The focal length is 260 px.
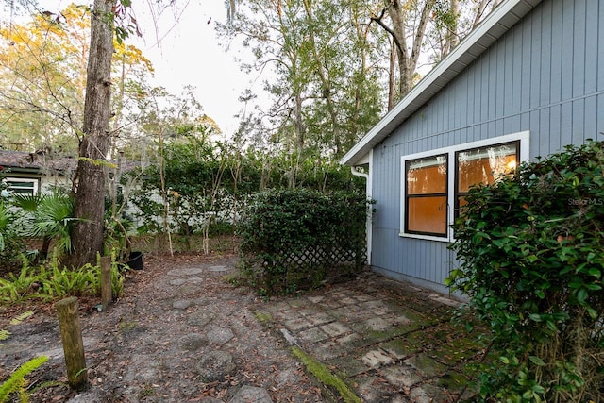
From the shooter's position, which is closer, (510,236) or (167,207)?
(510,236)

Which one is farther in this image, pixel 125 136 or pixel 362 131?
pixel 362 131

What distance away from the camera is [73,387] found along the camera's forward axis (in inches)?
77.4

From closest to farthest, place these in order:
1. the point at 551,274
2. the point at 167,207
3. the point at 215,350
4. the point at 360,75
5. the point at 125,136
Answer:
the point at 551,274, the point at 215,350, the point at 125,136, the point at 167,207, the point at 360,75

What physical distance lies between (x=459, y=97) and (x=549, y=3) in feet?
4.24

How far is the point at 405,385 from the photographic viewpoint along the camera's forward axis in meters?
2.03

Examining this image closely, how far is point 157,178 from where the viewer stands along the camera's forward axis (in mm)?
6566

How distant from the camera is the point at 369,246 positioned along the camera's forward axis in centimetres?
548

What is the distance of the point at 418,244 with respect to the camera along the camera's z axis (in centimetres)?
446

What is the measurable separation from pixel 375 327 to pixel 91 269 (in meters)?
4.21

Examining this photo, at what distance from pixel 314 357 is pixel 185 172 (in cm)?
583

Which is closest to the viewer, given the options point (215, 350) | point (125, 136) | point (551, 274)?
point (551, 274)

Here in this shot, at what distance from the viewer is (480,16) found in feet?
31.7

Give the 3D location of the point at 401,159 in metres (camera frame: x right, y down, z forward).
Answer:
(1.87, -0.78, 4.84)

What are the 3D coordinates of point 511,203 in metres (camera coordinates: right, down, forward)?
(1.21, 0.01, 1.49)

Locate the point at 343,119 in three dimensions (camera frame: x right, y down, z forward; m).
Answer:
(1.82, -3.64, 11.44)

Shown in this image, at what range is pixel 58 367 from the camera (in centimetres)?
224

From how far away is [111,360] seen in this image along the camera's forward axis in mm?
2385

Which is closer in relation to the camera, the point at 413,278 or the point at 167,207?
the point at 413,278

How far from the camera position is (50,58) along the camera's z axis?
7.53 meters

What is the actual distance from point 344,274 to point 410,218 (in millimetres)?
1599

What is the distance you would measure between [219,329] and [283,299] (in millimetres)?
1132

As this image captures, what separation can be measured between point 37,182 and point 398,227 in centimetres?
1223
